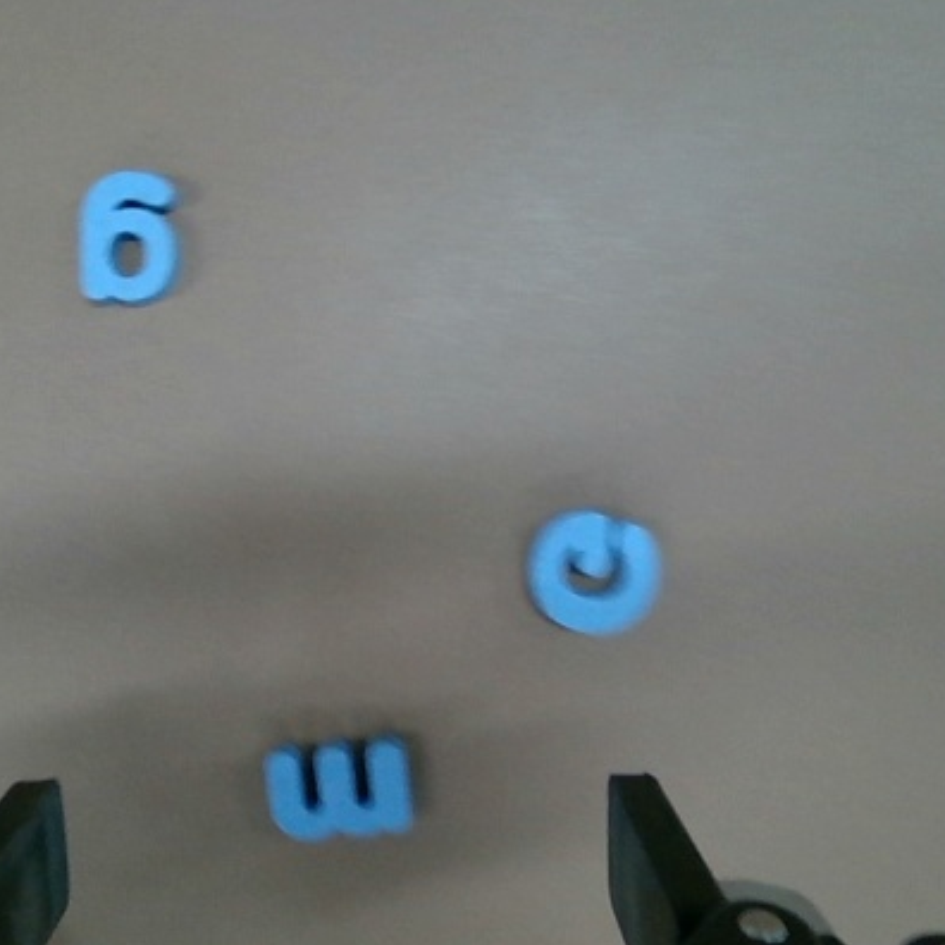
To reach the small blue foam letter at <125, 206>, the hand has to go left.
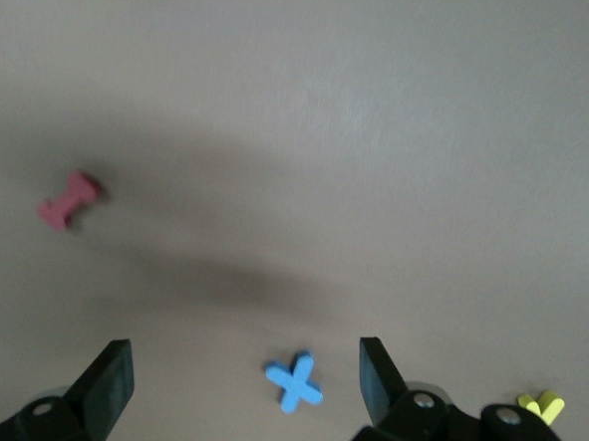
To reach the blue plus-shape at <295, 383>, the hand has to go right.
